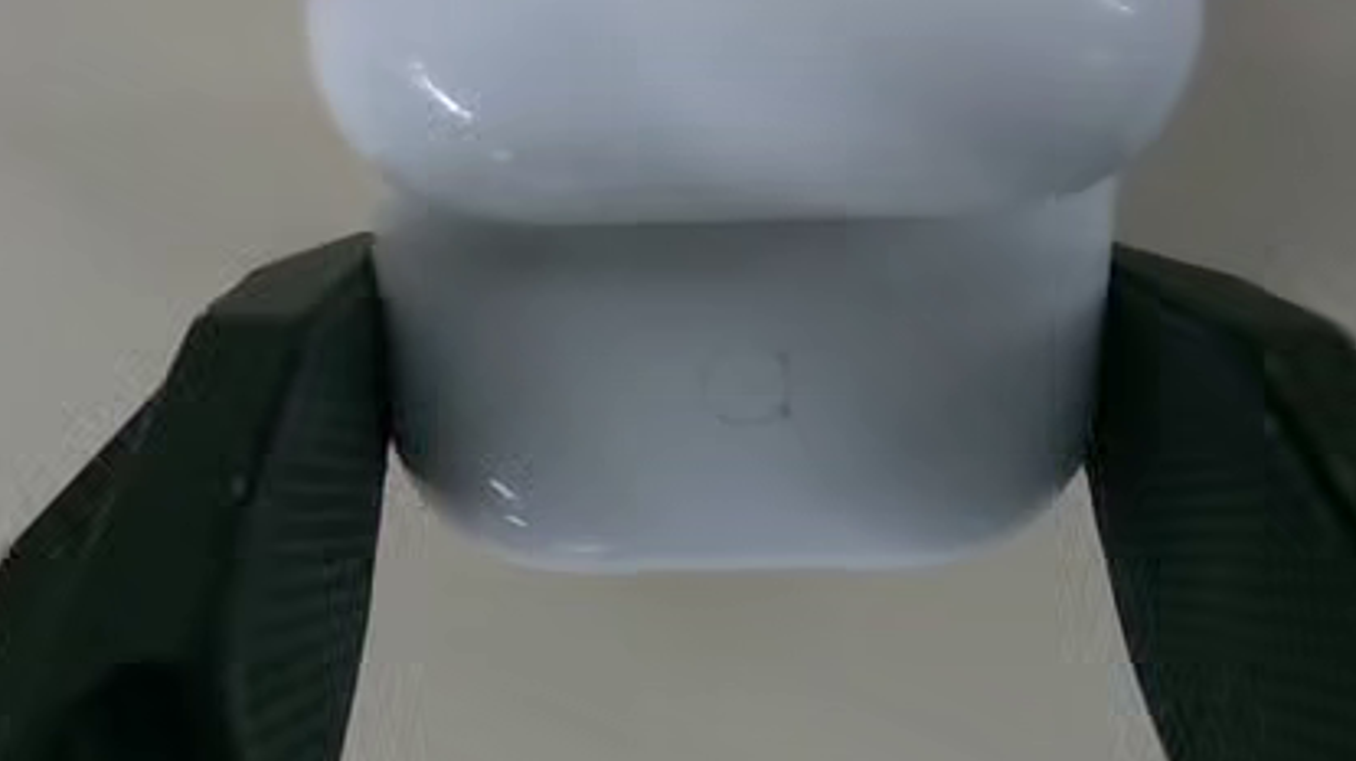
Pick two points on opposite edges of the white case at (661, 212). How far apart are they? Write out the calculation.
True size: about 4.7 cm
Endpoints: (379, 222), (1114, 197)
Size in the image = sqrt((1114 - 379)^2 + (222 - 197)^2) = 735 px
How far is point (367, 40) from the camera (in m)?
0.072
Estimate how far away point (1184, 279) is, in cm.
8.4
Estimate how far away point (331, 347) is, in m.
0.080
